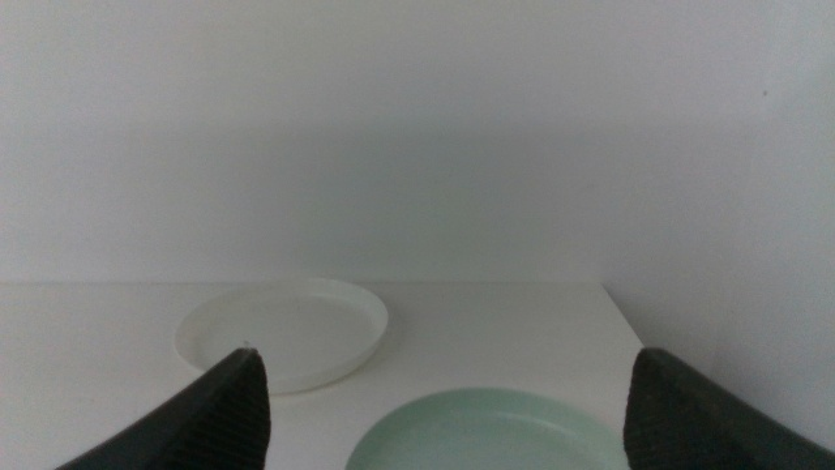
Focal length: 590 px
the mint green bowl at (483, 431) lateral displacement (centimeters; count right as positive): +3.9
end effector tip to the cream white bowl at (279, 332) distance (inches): 17.6
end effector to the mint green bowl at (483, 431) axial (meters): 0.248
